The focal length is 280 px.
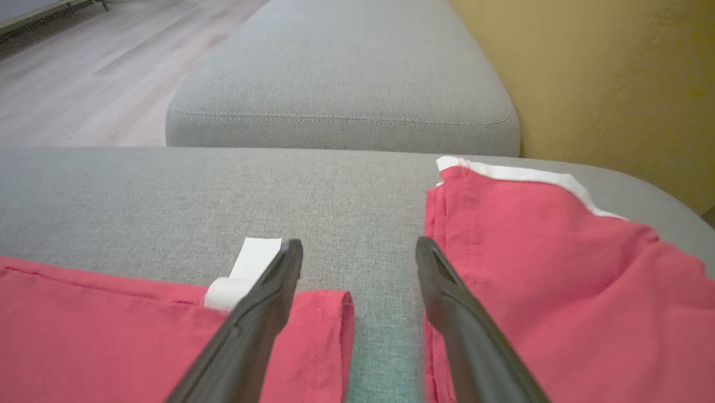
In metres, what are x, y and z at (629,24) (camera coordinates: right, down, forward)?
(0.285, -0.186, 0.296)

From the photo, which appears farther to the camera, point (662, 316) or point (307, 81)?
point (307, 81)

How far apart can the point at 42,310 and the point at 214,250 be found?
0.09 meters

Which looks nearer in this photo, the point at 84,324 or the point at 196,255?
the point at 84,324

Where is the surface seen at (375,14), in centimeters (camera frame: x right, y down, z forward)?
(3.7, -39.3, 62.3)

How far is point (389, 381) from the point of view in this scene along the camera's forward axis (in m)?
0.13

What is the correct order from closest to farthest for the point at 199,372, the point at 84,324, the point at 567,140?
the point at 199,372
the point at 84,324
the point at 567,140

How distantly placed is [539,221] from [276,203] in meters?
0.17

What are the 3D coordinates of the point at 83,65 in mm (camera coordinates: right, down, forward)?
(-1384, -687, 1401)

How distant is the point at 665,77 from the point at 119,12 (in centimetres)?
310.1

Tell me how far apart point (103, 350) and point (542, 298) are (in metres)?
0.21

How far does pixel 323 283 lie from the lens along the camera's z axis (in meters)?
0.17

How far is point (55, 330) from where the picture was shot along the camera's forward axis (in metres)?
0.13

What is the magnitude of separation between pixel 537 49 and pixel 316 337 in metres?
0.51

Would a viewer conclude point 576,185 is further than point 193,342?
Yes

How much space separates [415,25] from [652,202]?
516mm

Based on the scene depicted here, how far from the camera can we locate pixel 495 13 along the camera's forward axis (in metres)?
0.61

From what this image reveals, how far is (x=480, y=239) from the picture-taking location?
0.475ft

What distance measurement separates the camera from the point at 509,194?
0.518 ft

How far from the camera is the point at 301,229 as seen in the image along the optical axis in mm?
199

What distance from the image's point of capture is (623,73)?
314 millimetres

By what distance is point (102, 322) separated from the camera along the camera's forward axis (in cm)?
13.7

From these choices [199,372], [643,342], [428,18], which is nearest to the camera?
[199,372]
